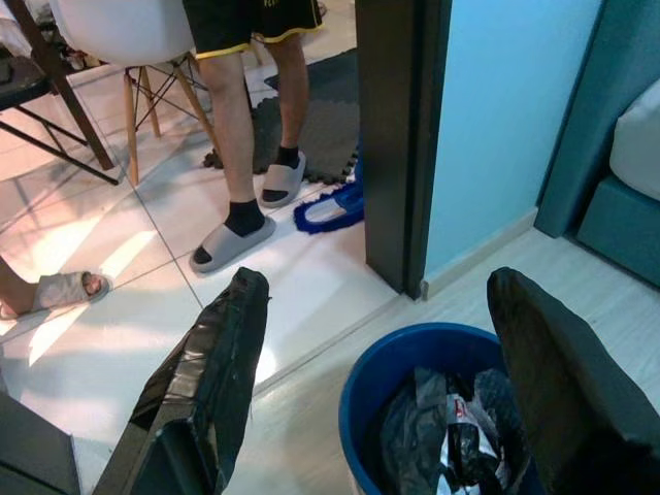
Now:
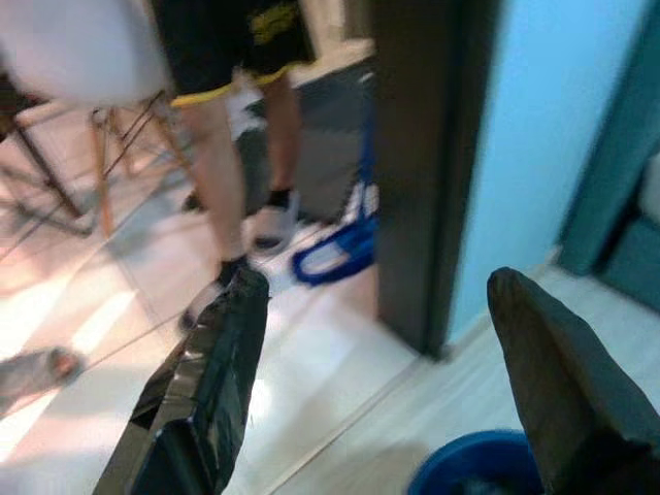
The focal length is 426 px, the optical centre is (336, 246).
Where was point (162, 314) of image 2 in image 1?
[178, 250]
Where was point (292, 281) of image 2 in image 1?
[294, 228]
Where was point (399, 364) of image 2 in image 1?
[380, 300]
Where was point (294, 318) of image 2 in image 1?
[294, 258]
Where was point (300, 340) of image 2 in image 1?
[296, 276]
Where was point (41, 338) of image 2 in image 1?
[73, 265]
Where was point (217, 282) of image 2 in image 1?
[225, 224]
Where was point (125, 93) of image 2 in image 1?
[155, 52]
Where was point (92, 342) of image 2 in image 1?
[117, 269]
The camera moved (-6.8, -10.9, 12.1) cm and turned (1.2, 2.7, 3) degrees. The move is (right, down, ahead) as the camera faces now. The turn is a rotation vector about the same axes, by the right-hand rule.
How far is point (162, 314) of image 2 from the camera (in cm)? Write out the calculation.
Match in image 1: (178, 250)
Lens distortion: small
Corrected for the turn = (178, 250) rotated by (-1.2, -2.7, -3) degrees = (155, 268)
Parallax in y = 268 - 314 = -46 px
Pixels from centre = 268 - 246 = 22 px
Depth = (focal length * move down - pixels from centre * move ahead) / parallax = (426 * (-10.9) - 22 * 12.1) / (-46) = (-4643.4 - 266.2) / (-46) = -4909.6 / (-46) = 106.7 cm
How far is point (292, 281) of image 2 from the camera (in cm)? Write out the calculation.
Match in image 1: (294, 228)
Lens distortion: small
Corrected for the turn = (294, 228) rotated by (-1.2, -2.7, -3) degrees = (273, 240)
Parallax in y = 240 - 281 = -41 px
Pixels from centre = 240 - 246 = -6 px
Depth = (focal length * move down - pixels from centre * move ahead) / parallax = (426 * (-10.9) - (-6) * 12.1) / (-41) = (-4643.4 - (-72.6)) / (-41) = -4570.8 / (-41) = 111.5 cm
